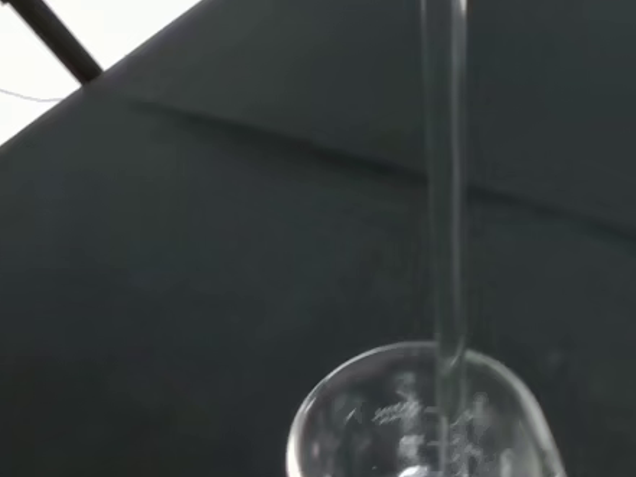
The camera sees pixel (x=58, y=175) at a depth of 514 millimeters.
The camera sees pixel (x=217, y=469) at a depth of 348 millimeters.
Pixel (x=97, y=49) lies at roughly 2130 millimeters from the camera.
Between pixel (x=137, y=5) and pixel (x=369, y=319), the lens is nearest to pixel (x=369, y=319).
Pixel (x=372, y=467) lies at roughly 273 millimeters from the camera.
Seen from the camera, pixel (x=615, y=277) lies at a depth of 392 millimeters.
